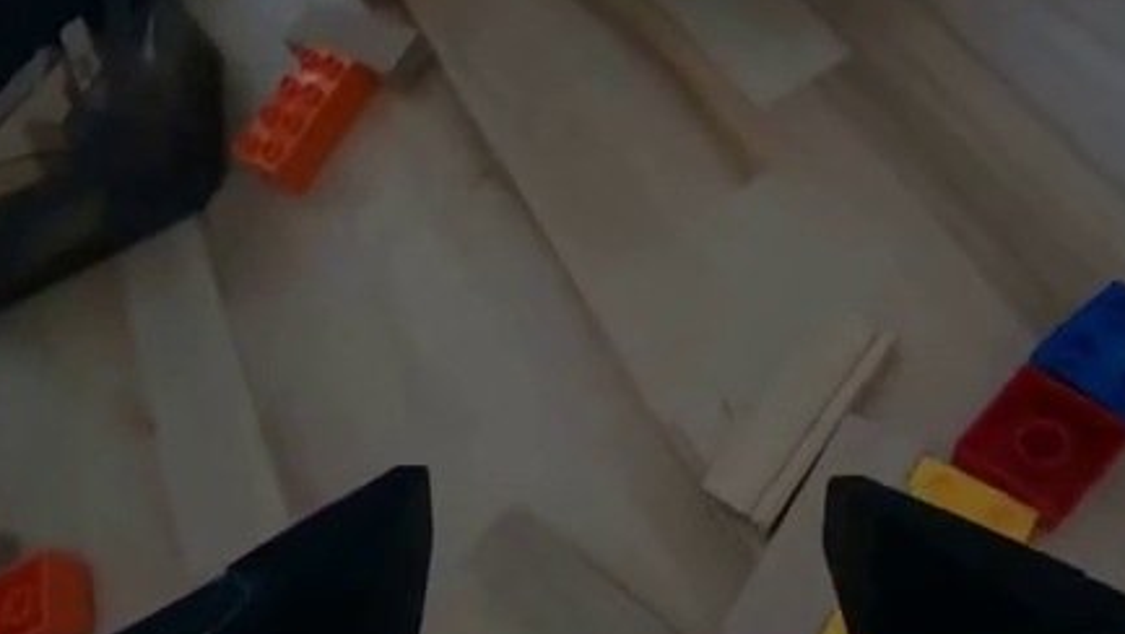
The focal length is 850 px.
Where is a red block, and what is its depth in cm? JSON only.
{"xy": [1045, 443], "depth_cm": 22.6}
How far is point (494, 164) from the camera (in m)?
0.355
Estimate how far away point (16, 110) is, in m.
0.415
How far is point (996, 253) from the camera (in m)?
0.271
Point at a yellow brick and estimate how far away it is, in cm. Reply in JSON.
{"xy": [962, 484], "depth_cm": 22.9}
